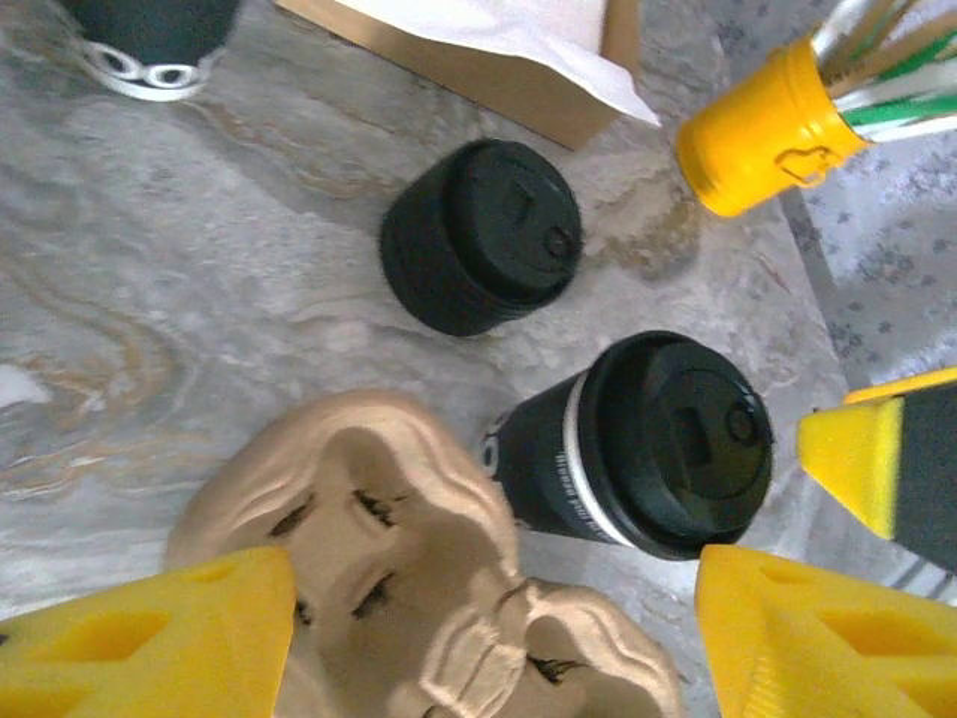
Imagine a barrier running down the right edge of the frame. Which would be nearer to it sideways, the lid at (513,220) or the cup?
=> The lid
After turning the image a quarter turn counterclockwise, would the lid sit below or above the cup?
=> Above
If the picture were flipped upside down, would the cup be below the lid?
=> Yes
